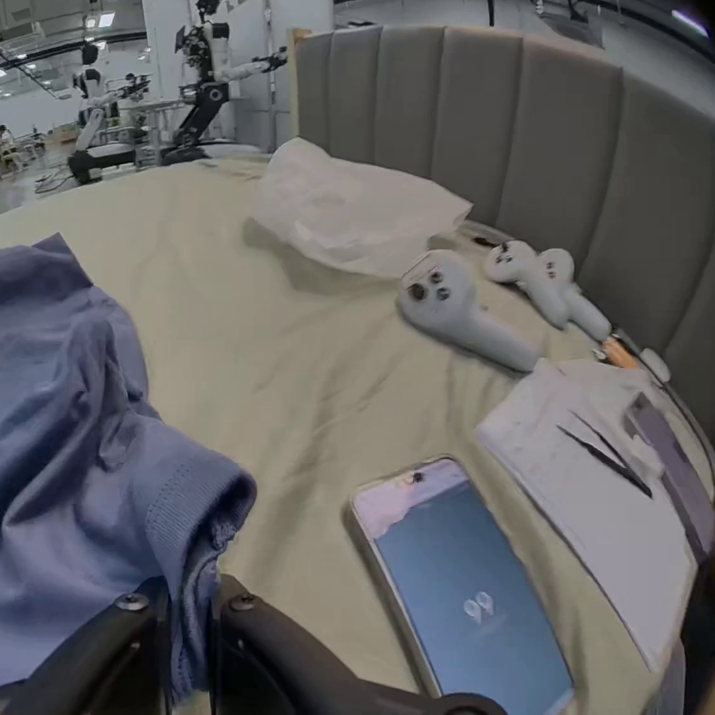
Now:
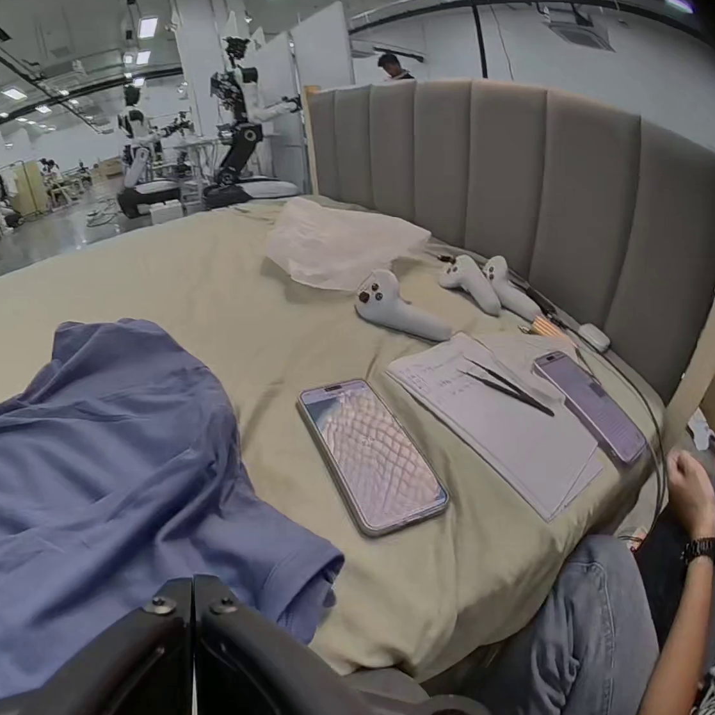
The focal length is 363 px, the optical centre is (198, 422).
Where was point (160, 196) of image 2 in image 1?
[114, 160]
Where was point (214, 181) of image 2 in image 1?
[172, 144]
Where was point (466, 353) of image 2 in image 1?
[559, 396]
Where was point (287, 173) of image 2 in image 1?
[251, 138]
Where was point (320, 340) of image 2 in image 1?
[362, 365]
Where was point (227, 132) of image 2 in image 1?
[190, 91]
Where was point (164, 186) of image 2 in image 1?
[119, 149]
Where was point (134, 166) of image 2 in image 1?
[87, 128]
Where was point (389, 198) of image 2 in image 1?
[396, 161]
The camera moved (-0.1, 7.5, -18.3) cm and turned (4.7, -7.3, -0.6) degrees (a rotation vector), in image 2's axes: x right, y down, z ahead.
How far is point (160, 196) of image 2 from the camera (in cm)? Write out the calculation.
Match in image 1: (114, 160)
Lens distortion: too large to triangulate
Depth ≈ 343.9 cm
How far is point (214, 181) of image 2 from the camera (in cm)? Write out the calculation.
Match in image 1: (172, 144)
Lens distortion: too large to triangulate
Depth ≈ 238.8 cm
